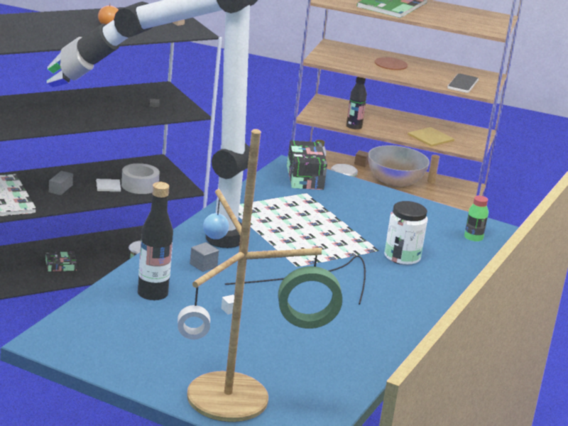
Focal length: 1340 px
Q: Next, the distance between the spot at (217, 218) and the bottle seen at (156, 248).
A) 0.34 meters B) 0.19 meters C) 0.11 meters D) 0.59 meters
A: A
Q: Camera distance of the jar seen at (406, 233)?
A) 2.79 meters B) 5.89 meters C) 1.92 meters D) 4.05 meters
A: A
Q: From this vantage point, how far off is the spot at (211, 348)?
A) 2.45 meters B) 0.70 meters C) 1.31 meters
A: A
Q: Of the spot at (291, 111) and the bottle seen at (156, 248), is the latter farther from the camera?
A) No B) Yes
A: A
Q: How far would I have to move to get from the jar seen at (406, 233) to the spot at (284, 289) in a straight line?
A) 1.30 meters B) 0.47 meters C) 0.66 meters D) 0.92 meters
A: C
